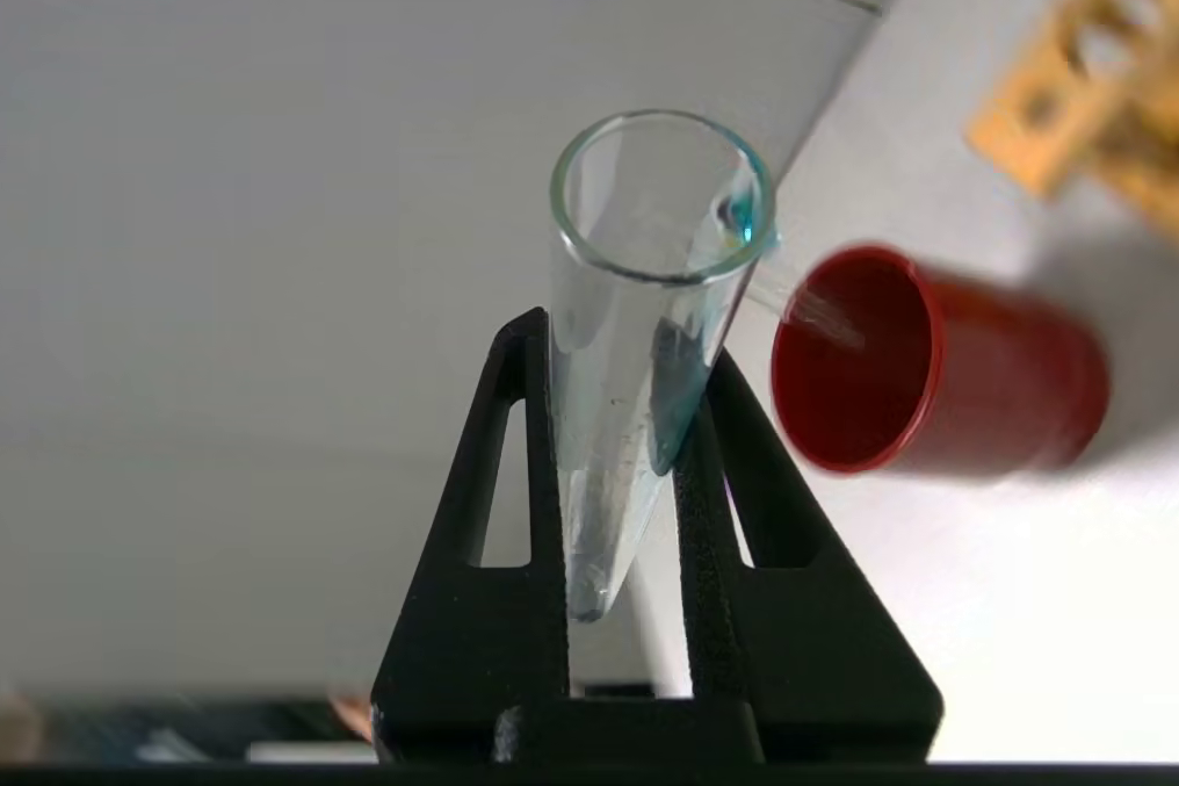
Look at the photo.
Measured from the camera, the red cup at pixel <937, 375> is 22.9 cm away.
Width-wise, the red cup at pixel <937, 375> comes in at 6.8 cm.
